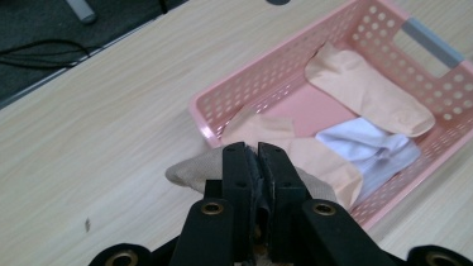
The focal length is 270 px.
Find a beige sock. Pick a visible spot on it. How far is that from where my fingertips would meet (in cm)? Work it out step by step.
Where the fingertips would meet: at (252, 167), depth: about 11.2 cm
Beige sock: at (340, 72), depth: about 39.8 cm
Ahead = object depth - fingertip depth = 39.8 - 11.2 = 28.6 cm
Right of the fingertips: about 15.6 cm
Down from the fingertips: about -12.1 cm
Total distance = sqrt(ahead^2 + right^2 + down^2) = sqrt(28.6^2 + 15.6^2 + (-12.1)^2) = 34.8 cm
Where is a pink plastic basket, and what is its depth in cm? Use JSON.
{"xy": [270, 86], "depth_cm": 38.3}
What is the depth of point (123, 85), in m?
0.400
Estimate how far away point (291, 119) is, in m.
0.365
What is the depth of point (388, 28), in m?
0.359
